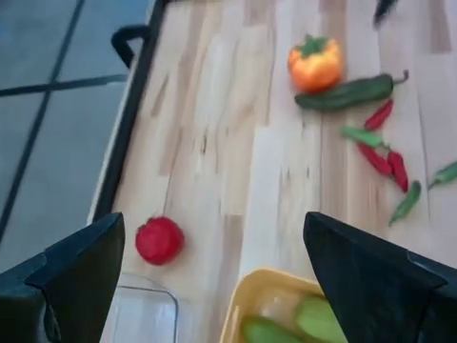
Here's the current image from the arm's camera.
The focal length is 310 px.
If someone looks at this photo as it is, which side, left or right, should they search for the cucumber?
Answer: right
If something struck the cucumber on its left as seen in the photo, would the cucumber move toward the edge or the middle of the frame?
Answer: the edge
If this photo were rotated a quarter turn anticlockwise, which part would the orange pepper at (315,61) end up in, top or bottom?
Answer: top
